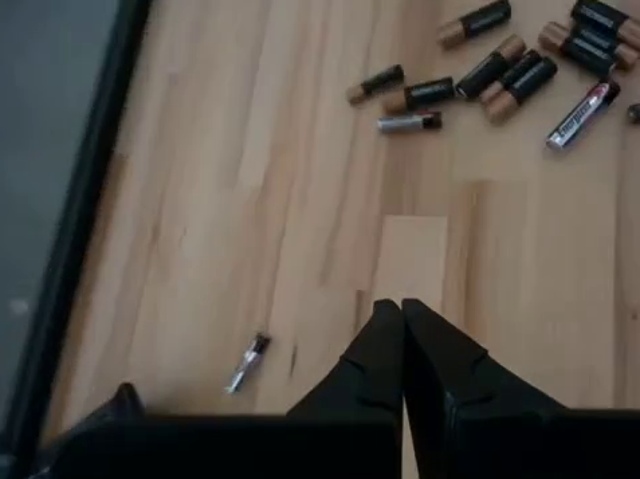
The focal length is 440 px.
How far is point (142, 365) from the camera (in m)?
0.32
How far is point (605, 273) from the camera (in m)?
0.24
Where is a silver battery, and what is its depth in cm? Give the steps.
Pixel: (601, 94)
Endpoints: (550, 147), (613, 84)
Size in pixels = √((613 − 550)² + (147 − 84)²) = 89 px
True size ≈ 4.9 cm
Depth = focal length × true size / size in pixels = 440 × 4.9 / 89 = 24.2 cm
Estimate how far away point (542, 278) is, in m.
0.25
